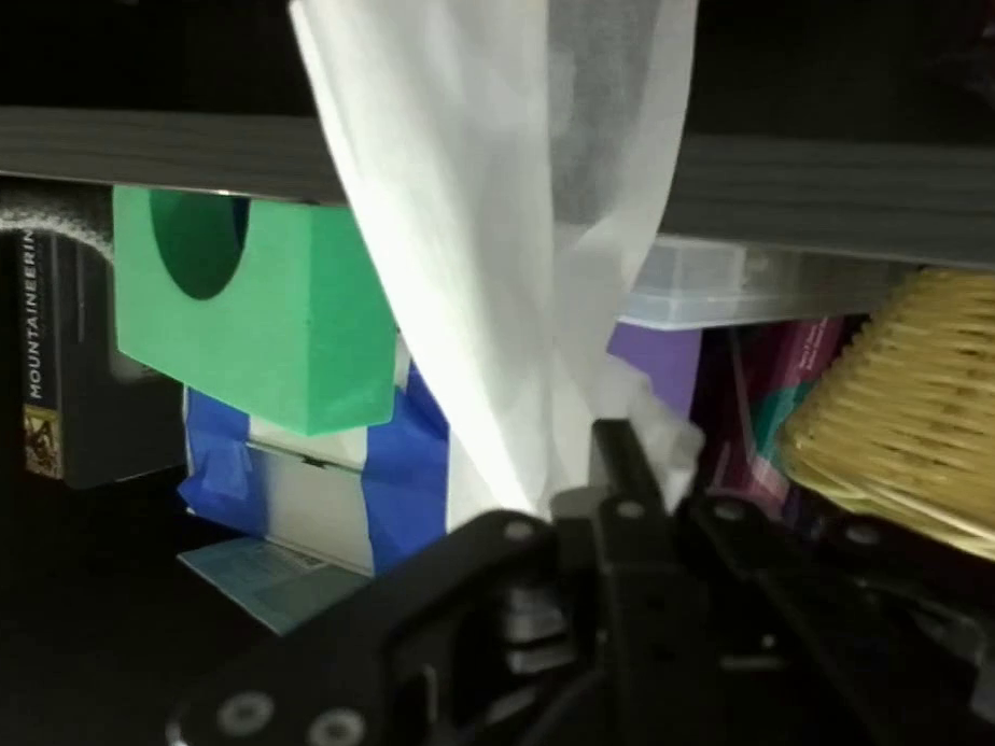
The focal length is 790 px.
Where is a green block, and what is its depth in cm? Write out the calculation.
Position in the image: (255, 319)
Edge pixels: (243, 409), (262, 202)
Size in the image = sqrt((262 - 243)**2 + (409 - 202)**2) = 208 px
Actual size ~ 7.3 cm
Distance = focal length * actual size / size in the image = 790 * 7.3 / 208 = 27.7 cm
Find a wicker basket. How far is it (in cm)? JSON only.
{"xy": [982, 428], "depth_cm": 18.4}
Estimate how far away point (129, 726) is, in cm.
49.3
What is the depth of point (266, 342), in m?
0.27
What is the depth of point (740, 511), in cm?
12.6
